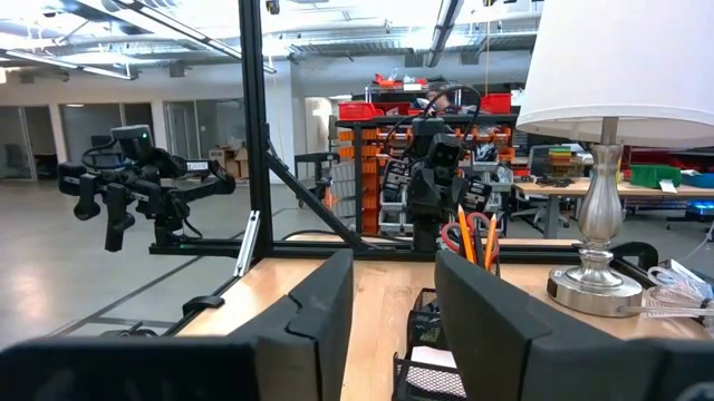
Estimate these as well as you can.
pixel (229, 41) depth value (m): 4.95
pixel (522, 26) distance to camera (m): 4.60
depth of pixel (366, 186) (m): 2.84
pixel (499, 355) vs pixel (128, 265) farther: pixel (128, 265)
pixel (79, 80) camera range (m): 5.24
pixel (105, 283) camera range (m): 2.62
